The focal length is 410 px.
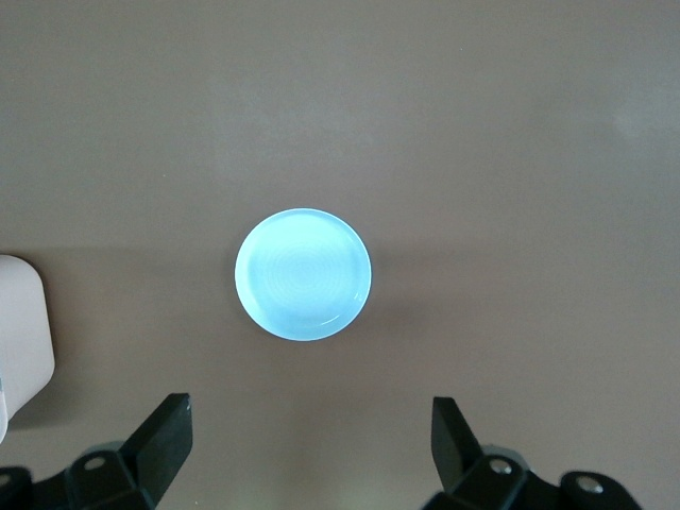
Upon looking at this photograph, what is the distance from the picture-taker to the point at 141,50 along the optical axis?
514 millimetres

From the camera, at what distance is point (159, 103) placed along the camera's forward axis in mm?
527

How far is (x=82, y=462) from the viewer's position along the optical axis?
10.7 centimetres

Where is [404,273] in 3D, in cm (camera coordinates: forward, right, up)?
(58.7, 8.8, -2.4)

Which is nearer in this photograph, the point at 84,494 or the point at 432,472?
the point at 84,494

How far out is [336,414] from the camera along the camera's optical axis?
0.62m

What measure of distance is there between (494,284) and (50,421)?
0.68 metres

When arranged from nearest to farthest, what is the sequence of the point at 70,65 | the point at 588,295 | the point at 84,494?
the point at 84,494 < the point at 70,65 < the point at 588,295

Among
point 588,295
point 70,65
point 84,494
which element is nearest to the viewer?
point 84,494

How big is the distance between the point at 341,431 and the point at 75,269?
0.45 meters

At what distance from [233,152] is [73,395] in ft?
1.38

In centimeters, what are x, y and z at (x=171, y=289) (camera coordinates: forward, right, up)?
(57.0, -23.8, -4.6)

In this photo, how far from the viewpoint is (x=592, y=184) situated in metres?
0.58

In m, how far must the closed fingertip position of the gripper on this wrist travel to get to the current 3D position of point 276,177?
0.43

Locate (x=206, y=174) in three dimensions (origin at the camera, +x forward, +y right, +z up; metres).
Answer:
(0.546, -0.181, 0.109)

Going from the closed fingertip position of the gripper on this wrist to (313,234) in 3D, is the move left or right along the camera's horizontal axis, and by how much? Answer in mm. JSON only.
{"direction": "left", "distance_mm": 28}

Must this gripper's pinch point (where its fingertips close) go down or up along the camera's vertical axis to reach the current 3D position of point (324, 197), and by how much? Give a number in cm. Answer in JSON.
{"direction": "up", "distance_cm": 14.1}

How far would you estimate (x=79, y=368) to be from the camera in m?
0.58

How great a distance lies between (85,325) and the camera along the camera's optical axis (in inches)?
22.48

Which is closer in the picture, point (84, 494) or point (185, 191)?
point (84, 494)

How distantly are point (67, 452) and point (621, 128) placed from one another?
3.040 ft

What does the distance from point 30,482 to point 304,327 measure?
478 millimetres

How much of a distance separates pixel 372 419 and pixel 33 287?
50.0 centimetres

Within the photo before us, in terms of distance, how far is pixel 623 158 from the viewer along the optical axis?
57.9 centimetres

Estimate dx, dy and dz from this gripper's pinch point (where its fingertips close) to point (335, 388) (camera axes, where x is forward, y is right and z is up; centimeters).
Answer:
(44.8, 0.0, -13.6)

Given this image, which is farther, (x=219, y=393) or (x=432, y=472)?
(x=432, y=472)

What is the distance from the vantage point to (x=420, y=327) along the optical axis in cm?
60.4
